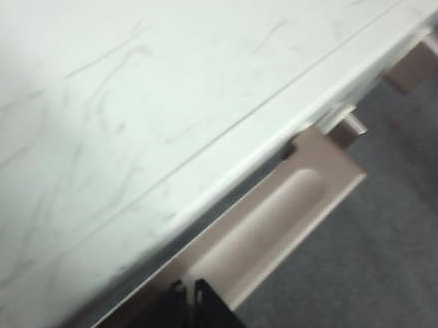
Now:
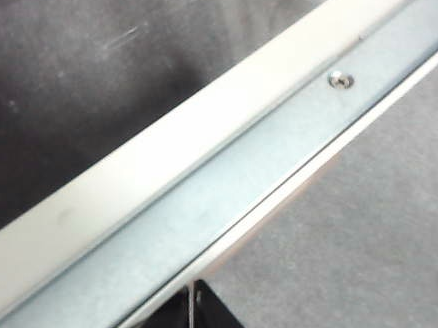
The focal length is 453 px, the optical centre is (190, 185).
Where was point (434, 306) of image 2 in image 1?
out of view
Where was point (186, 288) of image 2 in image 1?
on the gripper
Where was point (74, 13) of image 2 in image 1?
hidden
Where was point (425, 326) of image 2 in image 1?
out of view
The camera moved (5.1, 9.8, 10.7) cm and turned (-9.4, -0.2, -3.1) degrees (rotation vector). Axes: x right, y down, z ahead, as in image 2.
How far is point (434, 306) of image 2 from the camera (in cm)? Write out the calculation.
Same point in image 1: out of view, so can't triangulate
Depth by eye ≈ 23.6 cm
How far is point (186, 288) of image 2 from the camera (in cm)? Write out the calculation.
Same point in image 1: it moves with the camera, so can't triangulate
Depth by eye ≈ 11.4 cm
